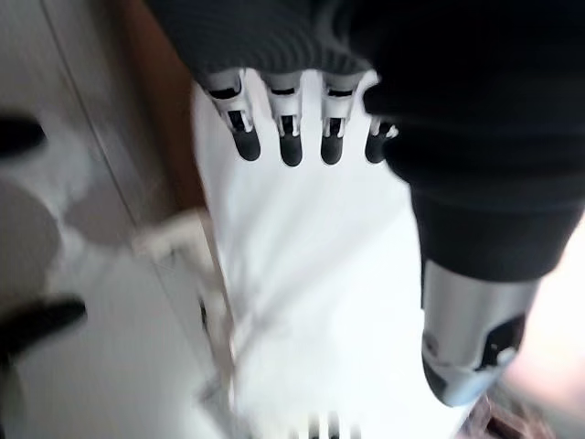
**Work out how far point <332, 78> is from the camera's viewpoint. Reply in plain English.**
From where the picture was taken, point <332, 78> is about 0.142 meters away.

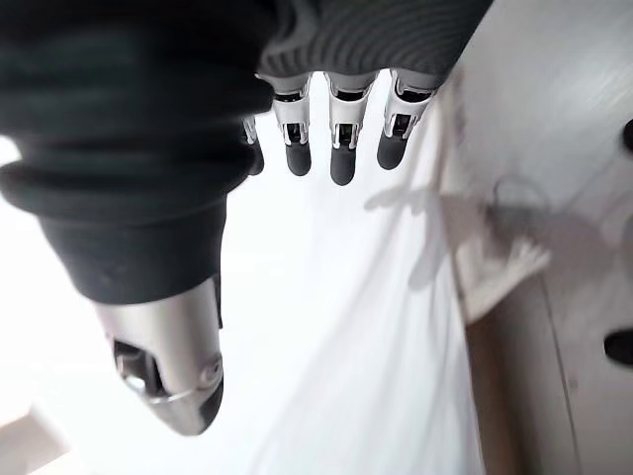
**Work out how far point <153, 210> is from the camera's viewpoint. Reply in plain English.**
From where the picture was taken, point <153, 210> is about 0.062 meters away.

